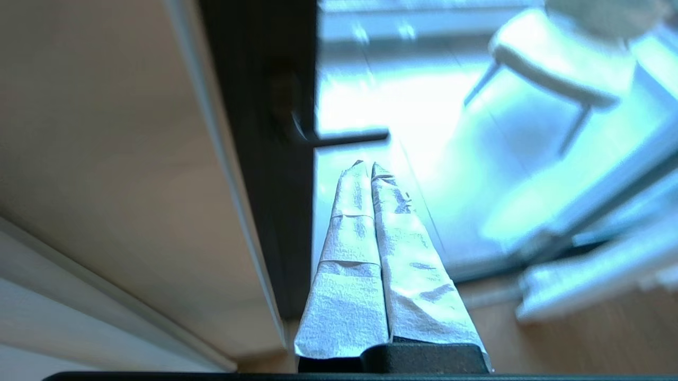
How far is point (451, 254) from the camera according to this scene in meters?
1.43

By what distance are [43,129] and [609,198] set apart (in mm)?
1161

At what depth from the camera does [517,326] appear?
133.1cm

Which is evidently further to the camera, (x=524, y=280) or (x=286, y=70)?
(x=524, y=280)

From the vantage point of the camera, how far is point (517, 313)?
4.405ft

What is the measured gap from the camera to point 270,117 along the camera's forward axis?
367 mm

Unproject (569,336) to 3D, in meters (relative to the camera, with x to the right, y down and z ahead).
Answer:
(0.891, 0.543, 1.332)

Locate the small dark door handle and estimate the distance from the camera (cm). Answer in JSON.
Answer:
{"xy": [339, 138], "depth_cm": 37.9}

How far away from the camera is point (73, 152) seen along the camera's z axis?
246 millimetres

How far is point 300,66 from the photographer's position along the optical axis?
0.33 m

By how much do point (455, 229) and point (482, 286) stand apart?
0.819 feet

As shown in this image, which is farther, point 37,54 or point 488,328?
point 488,328

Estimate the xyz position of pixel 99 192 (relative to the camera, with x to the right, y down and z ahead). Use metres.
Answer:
(-0.197, -0.003, 0.286)

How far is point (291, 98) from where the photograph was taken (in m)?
0.35

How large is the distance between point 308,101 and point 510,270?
1.30 m

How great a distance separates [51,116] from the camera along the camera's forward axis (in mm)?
218

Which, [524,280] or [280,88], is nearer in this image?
[280,88]

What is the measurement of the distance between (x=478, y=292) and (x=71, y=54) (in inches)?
57.37
